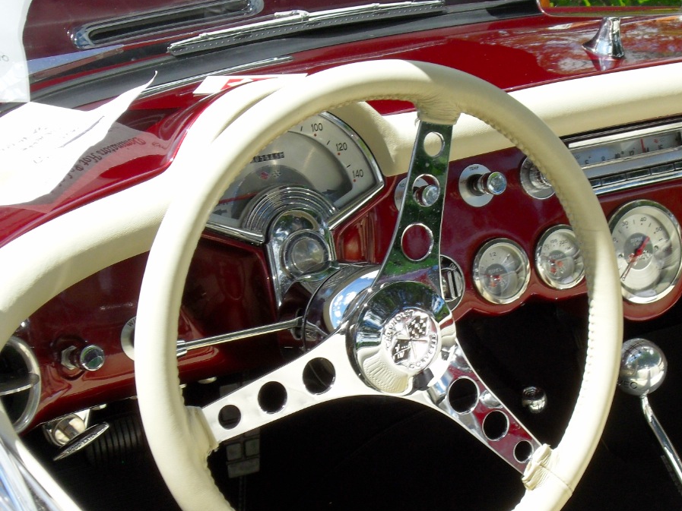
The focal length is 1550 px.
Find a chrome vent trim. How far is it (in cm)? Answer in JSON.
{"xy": [168, 19], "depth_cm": 141.3}
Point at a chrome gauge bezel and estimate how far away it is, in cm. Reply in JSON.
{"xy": [304, 193], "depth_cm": 120.5}
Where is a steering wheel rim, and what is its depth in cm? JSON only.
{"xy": [191, 424], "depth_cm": 102.5}
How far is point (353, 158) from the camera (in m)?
1.231
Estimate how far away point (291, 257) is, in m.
1.195
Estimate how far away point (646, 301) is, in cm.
147.8
